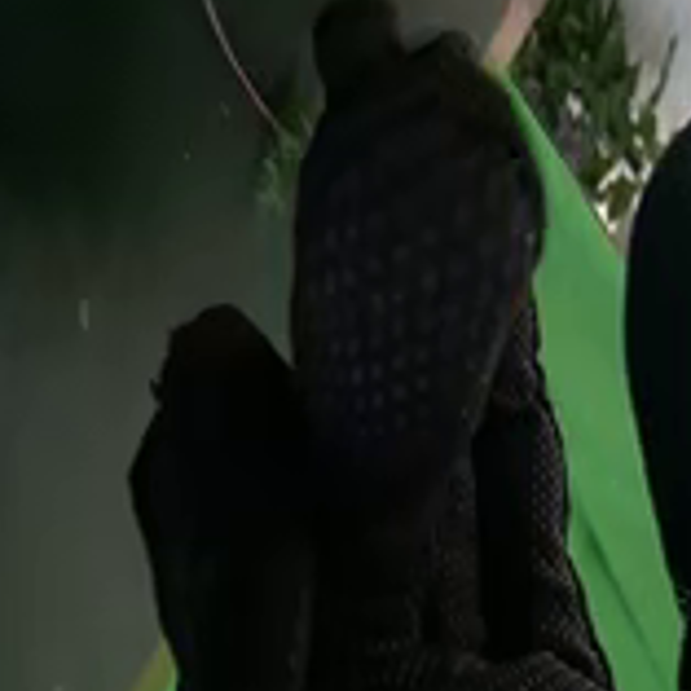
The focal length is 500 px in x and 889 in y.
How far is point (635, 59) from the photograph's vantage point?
2.754 m

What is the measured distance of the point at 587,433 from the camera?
1305mm

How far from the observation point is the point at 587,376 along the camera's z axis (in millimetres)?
1299

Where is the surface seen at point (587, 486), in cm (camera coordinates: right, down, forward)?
(66.2, 21.7, 131.4)

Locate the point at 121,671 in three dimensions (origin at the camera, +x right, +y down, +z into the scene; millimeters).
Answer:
(-118, 97, 266)

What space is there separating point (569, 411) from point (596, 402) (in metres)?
0.073

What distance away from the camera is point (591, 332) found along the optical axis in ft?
4.257

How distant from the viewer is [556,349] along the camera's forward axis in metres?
1.301

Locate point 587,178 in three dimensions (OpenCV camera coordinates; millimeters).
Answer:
(1504, -584, 3007)

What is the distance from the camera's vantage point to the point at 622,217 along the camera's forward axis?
3.016 m

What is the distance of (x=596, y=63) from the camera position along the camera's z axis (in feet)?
9.205

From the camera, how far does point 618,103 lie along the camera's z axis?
2829mm

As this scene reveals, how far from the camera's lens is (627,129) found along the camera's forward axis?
2850 millimetres
